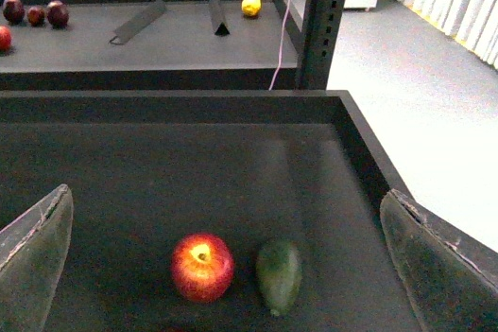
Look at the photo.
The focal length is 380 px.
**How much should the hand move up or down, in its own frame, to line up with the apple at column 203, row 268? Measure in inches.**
12.5 in down

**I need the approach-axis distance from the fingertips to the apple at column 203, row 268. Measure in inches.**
approx. 8.9 in

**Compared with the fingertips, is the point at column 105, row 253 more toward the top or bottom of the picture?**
bottom

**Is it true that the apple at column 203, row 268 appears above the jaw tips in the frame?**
no

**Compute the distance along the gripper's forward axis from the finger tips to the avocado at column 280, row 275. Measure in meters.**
approx. 0.230 m

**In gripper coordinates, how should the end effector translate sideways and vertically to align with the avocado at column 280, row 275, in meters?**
0.096 m to the right and 0.335 m down

